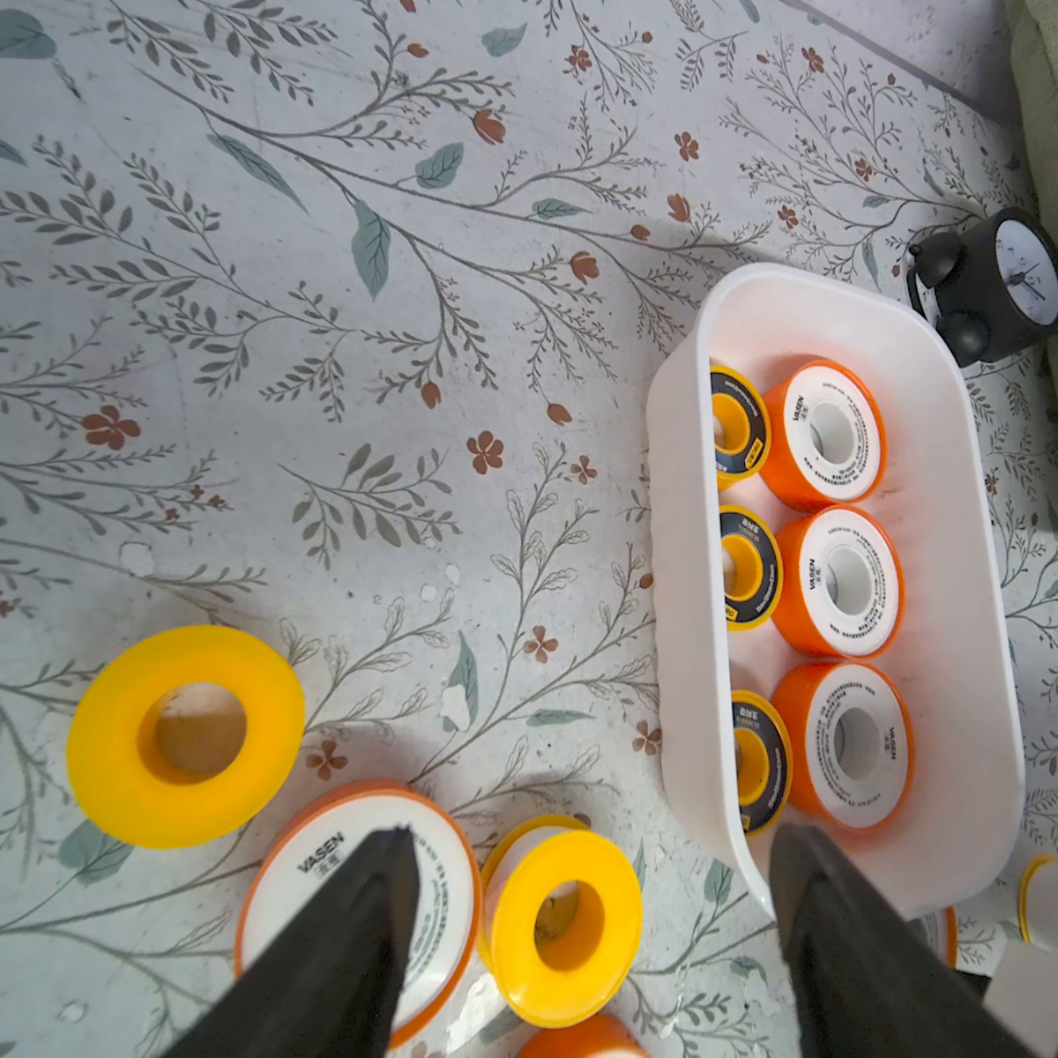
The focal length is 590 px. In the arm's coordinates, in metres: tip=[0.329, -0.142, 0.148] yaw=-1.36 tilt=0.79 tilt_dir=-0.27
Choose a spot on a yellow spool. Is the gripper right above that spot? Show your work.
Yellow spool: at (565, 924)
Going straight down, the gripper lands at: (446, 745)
Error right in the image ≈ 0.049 m
Error up in the image ≈ -0.066 m
Image right, in the arm's axes = (cos(yaw), sin(yaw)) = (cos(-1.36), sin(-1.36)) = (0.209, -0.978)
Image up, in the arm's axes = (-sin(yaw), cos(yaw)) = (0.978, 0.209)
Move = error right × image right + error up × image up = 0.049 × (0.209, -0.978) + (-0.066) × (0.978, 0.209) = (-0.054, -0.062) m
Goal = tip + move = (0.329, -0.142) + (-0.054, -0.062) = (0.275, -0.204) m
Length of the move = √((-0.054)² + (-0.062)²) = 0.082 m
Lined up (within 0.02 m)? 0.082 ≥ 0.02, so no
